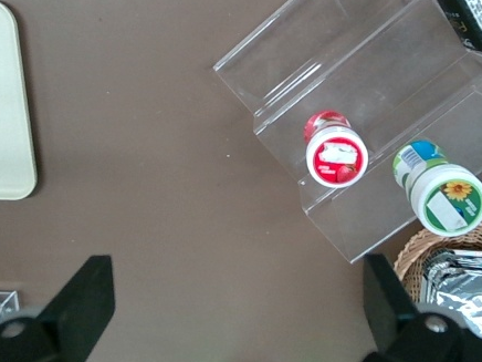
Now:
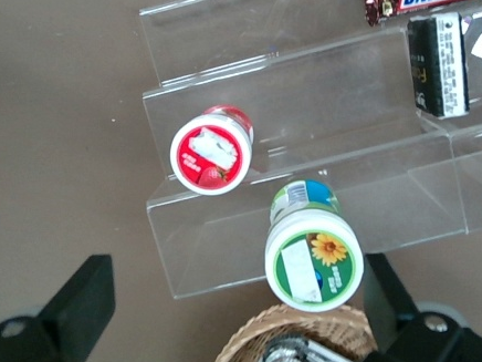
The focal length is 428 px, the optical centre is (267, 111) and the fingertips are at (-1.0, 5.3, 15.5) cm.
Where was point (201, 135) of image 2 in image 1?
[326, 148]
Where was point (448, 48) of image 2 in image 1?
out of view
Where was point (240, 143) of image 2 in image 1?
[355, 141]
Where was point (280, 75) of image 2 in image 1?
[349, 72]
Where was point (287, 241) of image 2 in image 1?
[428, 197]
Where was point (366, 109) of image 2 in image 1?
[425, 65]
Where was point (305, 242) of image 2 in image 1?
[440, 192]
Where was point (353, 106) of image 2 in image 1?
[414, 68]
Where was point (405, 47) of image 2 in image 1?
[436, 5]
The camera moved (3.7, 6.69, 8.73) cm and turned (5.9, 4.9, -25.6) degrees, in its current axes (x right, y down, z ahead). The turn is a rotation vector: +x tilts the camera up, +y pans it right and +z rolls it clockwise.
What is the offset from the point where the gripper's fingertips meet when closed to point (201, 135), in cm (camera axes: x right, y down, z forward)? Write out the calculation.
In image 1: (326, 148)
Lens distortion: small
With the camera's turn undone = (326, 148) rotated by (-5.9, -4.9, 25.6) degrees = (259, 205)
Parallax in y = 205 - 135 = 70 px
Pixels from centre = 205 - 111 = 94 px
Depth = (focal length · move down - pixels from centre · move ahead) / parallax = (428 · 6.69 - 94 · 8.73) / 70 = (2863.32 - 820.62) / 70 = 2042.7 / 70 = 29.2 cm
Right of the camera = (x - centre x) · depth / focal length = (201 - 267) · 29.2 / 428 = -4.5 cm
Down from the camera = (y - centre y) · depth / focal length = (135 - 111) · 29.2 / 428 = 1.6 cm
From the fingertips = (right, down, depth) - fingertips = (-4.5, 1.6, 29.2) - (-1.0, 5.3, 15.5) = (-3.5, -3.7, 13.7) cm
Between the fingers? no
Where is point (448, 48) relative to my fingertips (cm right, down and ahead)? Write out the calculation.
In image 1: out of view, so can't triangulate
Estimated depth ≈ 30.4 cm
Right of the camera = (x - centre x) · depth / focal length = (448 - 267) · 30.4 / 428 = 12.9 cm
Down from the camera = (y - centre y) · depth / focal length = (48 - 111) · 30.4 / 428 = -4.5 cm
From the fingertips = (right, down, depth) - fingertips = (12.9, -4.5, 30.4) - (-1.0, 5.3, 15.5) = (13.9, -9.8, 14.9) cm
Between the fingers? no
